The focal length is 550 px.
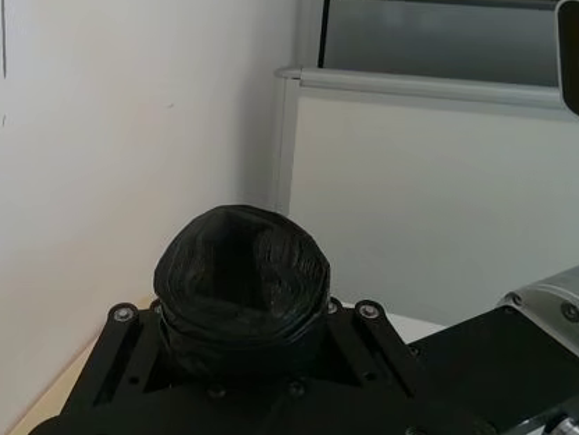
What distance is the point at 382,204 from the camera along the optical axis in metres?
0.760

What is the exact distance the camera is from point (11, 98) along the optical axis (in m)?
0.274

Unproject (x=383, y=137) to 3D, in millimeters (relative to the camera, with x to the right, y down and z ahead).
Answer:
(120, -104, 725)

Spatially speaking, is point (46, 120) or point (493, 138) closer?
point (46, 120)

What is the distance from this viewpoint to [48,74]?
0.299 meters

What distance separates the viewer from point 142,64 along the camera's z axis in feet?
1.332

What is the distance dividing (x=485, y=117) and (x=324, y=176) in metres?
0.211

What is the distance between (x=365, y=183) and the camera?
0.752 m

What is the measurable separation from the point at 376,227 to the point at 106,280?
17.30 inches

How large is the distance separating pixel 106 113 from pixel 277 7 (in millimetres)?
440

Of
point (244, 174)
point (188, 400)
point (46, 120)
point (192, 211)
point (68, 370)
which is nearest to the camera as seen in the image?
point (188, 400)

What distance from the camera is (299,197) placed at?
776 mm

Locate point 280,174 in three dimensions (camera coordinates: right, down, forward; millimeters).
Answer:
(-14, -60, 776)

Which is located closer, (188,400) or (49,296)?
(188,400)

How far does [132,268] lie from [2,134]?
0.216 meters

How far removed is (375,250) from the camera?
79.0 cm

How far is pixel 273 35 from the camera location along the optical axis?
29.38 inches

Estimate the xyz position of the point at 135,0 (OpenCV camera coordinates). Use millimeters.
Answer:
(-108, -153, 373)

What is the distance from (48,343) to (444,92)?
0.533m

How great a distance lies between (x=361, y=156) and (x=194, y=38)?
318mm

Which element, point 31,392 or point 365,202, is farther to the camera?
point 365,202

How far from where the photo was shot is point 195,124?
1.789 ft

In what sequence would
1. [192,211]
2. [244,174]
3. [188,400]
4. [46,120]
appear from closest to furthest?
[188,400] → [46,120] → [192,211] → [244,174]
